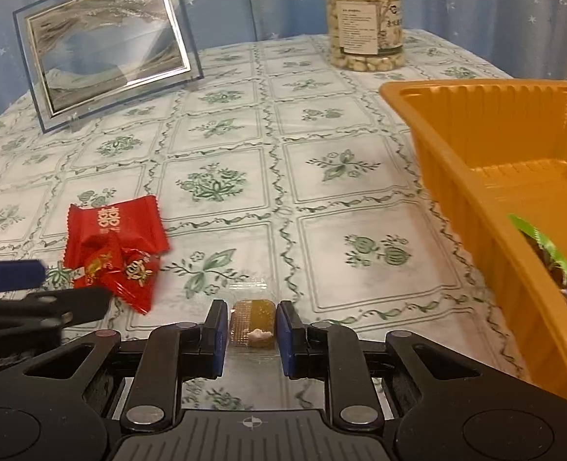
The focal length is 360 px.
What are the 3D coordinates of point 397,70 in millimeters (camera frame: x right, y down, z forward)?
(148, -201, 419)

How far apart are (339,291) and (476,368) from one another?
0.12 meters

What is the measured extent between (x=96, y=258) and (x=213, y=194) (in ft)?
0.33

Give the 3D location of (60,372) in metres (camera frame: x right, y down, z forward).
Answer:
(-0.051, 0.033, 0.069)

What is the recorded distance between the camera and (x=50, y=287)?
0.674 feet

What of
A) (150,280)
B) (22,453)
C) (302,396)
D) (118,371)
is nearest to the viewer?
(22,453)

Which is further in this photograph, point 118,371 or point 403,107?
point 403,107

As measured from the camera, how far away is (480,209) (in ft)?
0.44

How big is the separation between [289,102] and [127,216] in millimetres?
217

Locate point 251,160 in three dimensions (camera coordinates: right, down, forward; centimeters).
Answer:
(-2.5, -5.6, 28.8)

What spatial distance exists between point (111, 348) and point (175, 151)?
0.847 feet

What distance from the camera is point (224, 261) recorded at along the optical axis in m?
0.21

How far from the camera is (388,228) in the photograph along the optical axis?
219mm

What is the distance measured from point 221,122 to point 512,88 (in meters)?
0.27

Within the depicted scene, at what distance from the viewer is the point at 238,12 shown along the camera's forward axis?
57.2 cm

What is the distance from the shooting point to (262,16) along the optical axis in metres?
0.59

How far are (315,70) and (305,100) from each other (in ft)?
0.33

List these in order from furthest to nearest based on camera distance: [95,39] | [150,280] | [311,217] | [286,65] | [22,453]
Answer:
[286,65] → [95,39] → [311,217] → [150,280] → [22,453]

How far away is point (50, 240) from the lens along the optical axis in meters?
0.24

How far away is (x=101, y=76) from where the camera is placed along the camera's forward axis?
1.262 ft

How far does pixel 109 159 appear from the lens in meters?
0.32

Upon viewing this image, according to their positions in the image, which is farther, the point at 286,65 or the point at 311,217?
the point at 286,65

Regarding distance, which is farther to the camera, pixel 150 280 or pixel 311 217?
pixel 311 217
